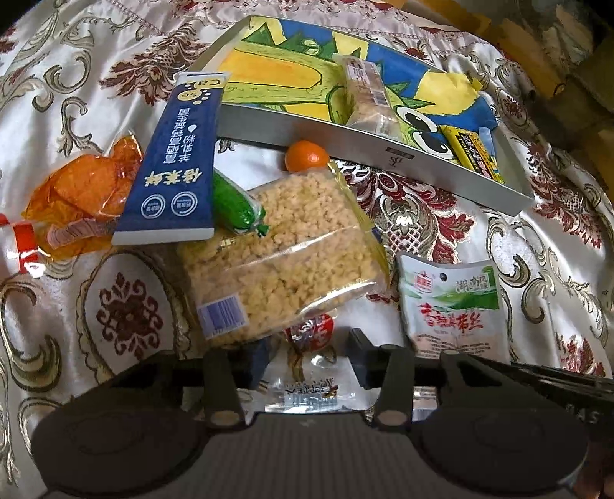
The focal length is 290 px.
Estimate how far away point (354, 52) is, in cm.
31.2
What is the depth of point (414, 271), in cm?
19.9
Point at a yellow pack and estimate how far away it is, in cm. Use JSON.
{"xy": [472, 150], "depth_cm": 26.1}
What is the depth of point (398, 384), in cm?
7.4
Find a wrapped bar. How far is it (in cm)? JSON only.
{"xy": [368, 96], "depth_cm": 22.2}
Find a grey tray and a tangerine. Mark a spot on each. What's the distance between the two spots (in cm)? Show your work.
Grey tray: at (345, 138), depth ≈ 19.5 cm
Tangerine: at (305, 156), depth ≈ 19.1 cm
Gap across the image ≈ 3.4 cm
Depth gap = 19.5 - 19.1 = 0.4 cm
Total distance = sqrt(gap across the image^2 + depth gap^2) = sqrt(3.4^2 + 0.4^2) = 3.4 cm
